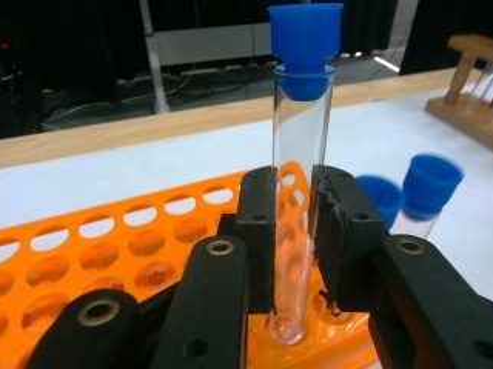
in the photo, does the blue cap at (435, 176) have to go down or up to get to the blue-capped tube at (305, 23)? up
Going by the photo, to move the blue-capped tube to where the blue cap at (435, 176) is, would you go right or left? right
Moving the blue cap at (435, 176) so it sits at the blue-capped tube: farther from the camera, or closer to the camera? closer
Is the measured width of the blue cap at (435, 176) below 1 inch? Yes.
